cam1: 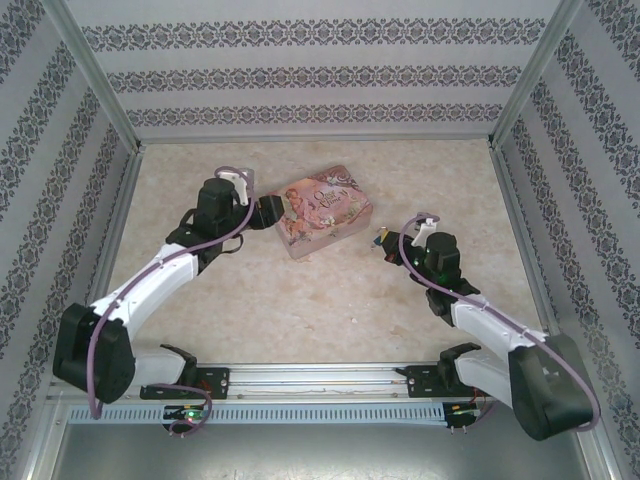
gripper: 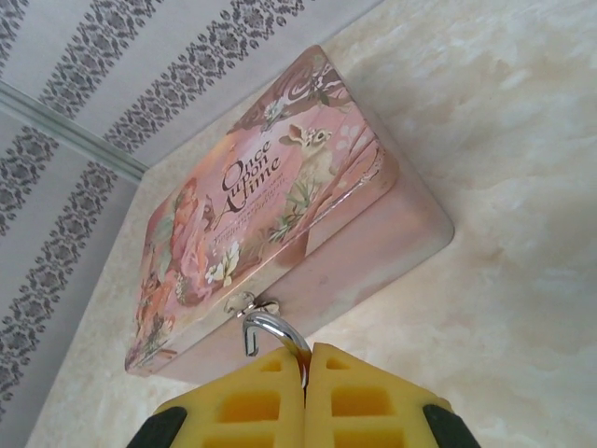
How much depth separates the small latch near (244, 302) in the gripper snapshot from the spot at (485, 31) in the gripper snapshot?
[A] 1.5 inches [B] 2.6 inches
[B] 2.6 inches

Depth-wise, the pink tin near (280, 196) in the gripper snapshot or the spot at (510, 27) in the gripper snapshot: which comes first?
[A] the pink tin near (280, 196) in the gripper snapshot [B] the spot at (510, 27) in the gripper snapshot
[A] the pink tin near (280, 196) in the gripper snapshot

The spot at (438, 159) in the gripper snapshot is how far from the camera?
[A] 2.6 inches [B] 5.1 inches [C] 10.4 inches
[C] 10.4 inches

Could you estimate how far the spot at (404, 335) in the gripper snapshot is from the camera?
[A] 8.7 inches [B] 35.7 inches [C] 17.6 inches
[A] 8.7 inches

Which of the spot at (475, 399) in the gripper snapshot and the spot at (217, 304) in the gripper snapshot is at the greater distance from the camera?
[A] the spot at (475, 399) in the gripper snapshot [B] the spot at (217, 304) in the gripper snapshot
[B] the spot at (217, 304) in the gripper snapshot

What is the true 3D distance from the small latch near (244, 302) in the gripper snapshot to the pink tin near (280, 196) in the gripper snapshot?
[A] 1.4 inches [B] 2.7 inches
[B] 2.7 inches

